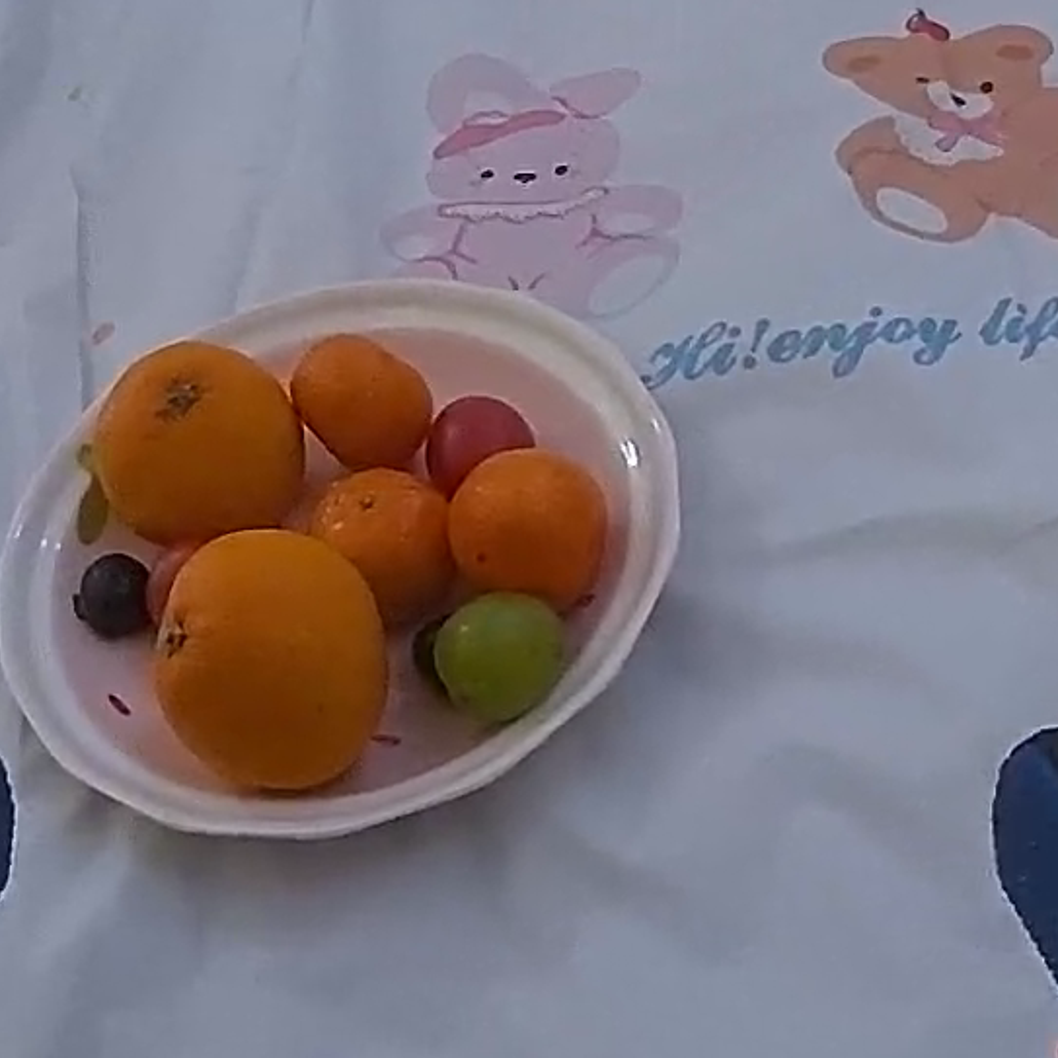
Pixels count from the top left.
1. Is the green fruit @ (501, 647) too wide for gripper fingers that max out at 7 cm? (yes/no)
no
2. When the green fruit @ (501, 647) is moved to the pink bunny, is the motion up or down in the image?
up
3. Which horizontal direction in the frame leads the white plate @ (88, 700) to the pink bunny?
right
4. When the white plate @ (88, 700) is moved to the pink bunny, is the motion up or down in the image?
up
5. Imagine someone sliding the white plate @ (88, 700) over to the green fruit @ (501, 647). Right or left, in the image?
right
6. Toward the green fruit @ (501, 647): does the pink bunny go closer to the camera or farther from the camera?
closer
